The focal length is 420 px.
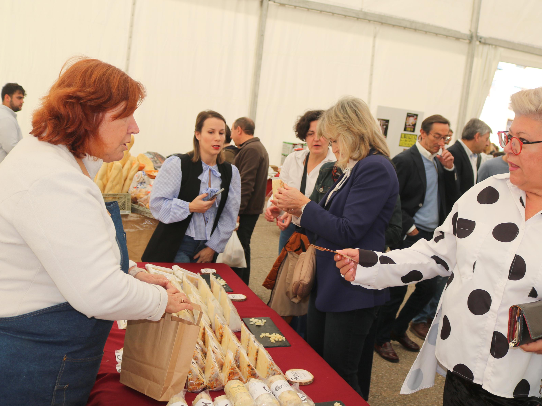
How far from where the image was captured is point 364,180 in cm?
189

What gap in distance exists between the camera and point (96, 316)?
3.43ft

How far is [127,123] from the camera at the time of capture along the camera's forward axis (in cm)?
121

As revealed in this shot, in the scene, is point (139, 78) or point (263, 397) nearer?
point (263, 397)

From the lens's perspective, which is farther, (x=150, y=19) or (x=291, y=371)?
(x=150, y=19)

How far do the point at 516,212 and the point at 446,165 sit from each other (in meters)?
2.33

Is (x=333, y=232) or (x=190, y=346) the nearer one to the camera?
(x=190, y=346)

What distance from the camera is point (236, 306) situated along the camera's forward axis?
209 centimetres

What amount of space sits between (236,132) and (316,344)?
271cm

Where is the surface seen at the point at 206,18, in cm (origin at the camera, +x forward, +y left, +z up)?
(684, 104, 299)

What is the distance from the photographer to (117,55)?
6.56 m

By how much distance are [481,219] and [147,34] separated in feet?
21.2

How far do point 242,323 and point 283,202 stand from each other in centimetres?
71

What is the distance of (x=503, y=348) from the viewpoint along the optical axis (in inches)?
48.5

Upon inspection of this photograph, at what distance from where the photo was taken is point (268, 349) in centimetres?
169

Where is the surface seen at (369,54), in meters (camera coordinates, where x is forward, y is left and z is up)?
(7.75, -1.85, 2.77)

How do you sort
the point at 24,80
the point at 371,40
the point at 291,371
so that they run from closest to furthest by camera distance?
1. the point at 291,371
2. the point at 24,80
3. the point at 371,40

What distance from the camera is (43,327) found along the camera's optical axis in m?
1.05

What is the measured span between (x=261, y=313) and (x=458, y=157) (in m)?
2.68

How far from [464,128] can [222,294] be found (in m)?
3.16

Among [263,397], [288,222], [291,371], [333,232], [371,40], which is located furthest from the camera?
[371,40]

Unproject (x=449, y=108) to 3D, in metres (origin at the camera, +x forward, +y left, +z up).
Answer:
(8.43, -3.66, 1.94)

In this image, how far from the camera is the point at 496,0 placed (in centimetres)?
818
